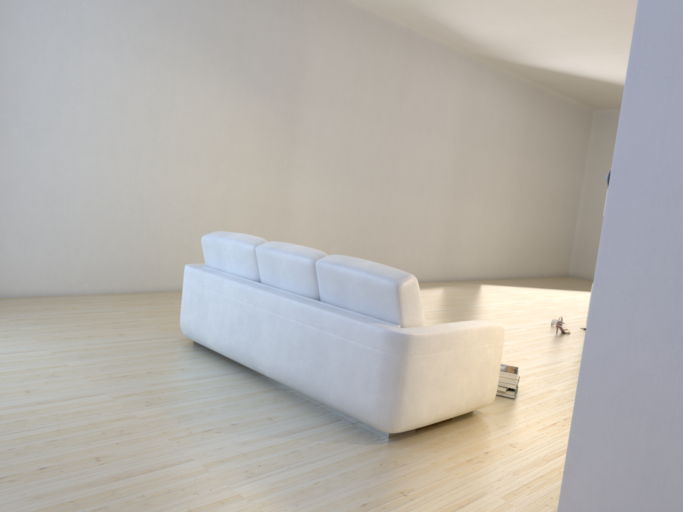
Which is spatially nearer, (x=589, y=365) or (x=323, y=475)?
(x=589, y=365)

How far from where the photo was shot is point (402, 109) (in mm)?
8268

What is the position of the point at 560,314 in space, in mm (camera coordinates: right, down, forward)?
(2808, 748, 7579)

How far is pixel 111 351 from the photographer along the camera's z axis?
3.93 metres

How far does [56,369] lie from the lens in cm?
345

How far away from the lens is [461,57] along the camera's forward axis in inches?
355

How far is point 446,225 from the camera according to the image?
942 cm

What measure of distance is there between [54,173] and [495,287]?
6.73m

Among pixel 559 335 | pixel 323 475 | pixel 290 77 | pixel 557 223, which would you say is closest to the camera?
pixel 323 475

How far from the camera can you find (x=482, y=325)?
3271mm

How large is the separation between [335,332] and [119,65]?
3.77m

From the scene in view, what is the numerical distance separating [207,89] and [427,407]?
14.4 ft

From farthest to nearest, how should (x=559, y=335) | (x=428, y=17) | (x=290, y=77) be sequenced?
(x=428, y=17), (x=290, y=77), (x=559, y=335)

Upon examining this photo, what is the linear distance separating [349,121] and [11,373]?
5277 mm

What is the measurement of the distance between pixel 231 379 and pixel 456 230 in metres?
6.63

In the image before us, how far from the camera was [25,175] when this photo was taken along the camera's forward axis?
16.5ft

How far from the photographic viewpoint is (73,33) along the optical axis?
514 cm

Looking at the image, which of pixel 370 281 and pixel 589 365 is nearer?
pixel 589 365

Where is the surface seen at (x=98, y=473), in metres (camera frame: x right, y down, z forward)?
(-0.96, 0.86, 2.34)

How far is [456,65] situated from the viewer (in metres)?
8.98

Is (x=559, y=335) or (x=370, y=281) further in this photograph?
(x=559, y=335)

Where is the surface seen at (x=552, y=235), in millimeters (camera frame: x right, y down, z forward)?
(4299, -414, 12046)

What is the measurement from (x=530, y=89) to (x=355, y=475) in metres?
9.52
